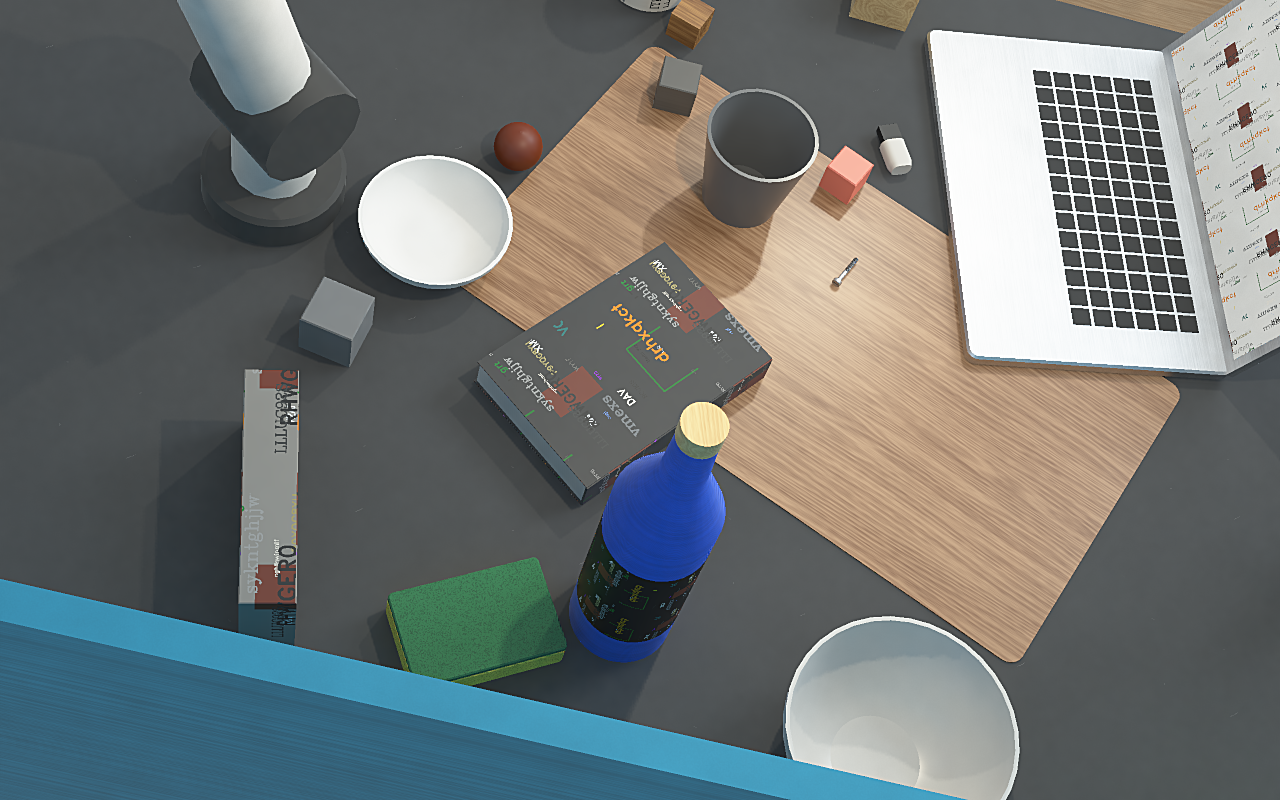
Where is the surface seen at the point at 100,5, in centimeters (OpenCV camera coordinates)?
(-44.5, -32.5, 157.1)

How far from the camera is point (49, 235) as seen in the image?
1.461 m

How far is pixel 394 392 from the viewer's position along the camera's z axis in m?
1.449

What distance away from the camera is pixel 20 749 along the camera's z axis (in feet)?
3.484

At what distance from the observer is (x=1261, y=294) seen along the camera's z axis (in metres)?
1.570

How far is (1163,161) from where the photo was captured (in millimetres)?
1676

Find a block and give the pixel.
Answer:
(677, 86)

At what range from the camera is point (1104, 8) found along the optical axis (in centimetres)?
271.7

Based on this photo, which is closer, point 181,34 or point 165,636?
point 165,636

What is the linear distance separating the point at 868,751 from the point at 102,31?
0.841m

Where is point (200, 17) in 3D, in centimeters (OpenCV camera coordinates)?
(-28.6, -24.9, 124.2)

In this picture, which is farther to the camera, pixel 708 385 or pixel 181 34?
pixel 181 34

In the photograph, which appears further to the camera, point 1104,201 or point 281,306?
point 1104,201

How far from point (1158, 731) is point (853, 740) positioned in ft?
0.787

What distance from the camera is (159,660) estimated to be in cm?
89.9

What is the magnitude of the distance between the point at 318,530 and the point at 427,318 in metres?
0.199

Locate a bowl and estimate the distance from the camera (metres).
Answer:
(435, 222), 1.522 metres

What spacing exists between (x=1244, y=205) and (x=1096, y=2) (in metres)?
1.189

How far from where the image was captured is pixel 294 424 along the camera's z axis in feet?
4.360
